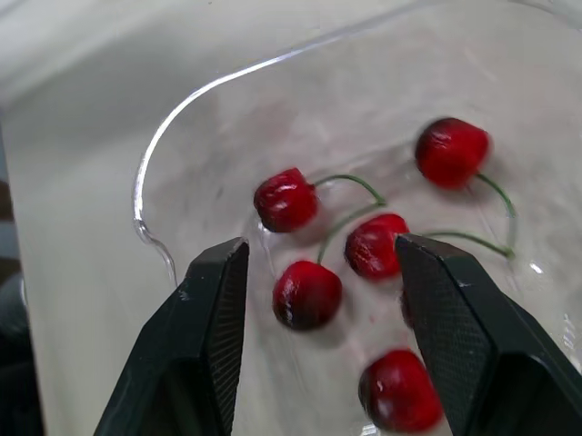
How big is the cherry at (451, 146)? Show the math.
Real size ≈ 3.0 cm
Edges: (434, 183), (464, 122)
Size in the image = √((464 − 434)² + (183 − 122)²) = 68 px
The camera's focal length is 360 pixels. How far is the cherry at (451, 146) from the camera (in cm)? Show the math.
Depth = focal length × real size ÷ size in the image = 360 × 3.0 ÷ 68 = 15.9 cm
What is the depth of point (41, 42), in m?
0.280
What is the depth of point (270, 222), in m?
0.171
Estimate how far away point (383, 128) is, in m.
0.192
